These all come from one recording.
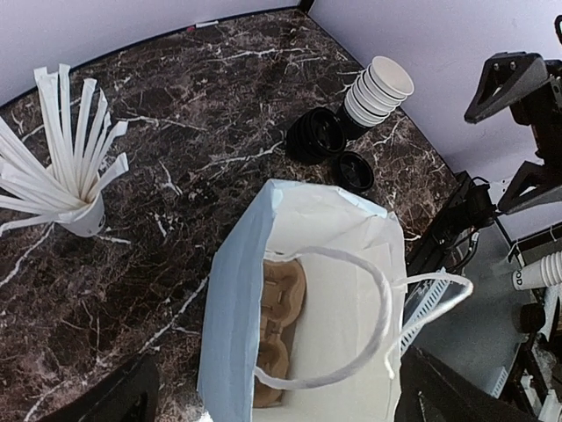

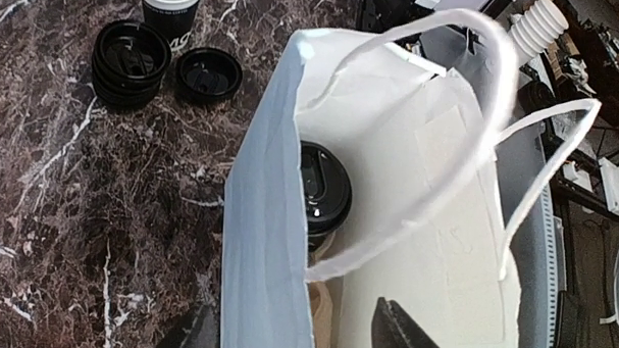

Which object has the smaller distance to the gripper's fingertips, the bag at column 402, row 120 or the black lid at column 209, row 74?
The bag
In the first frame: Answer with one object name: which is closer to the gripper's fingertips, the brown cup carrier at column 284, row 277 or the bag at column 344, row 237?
The bag
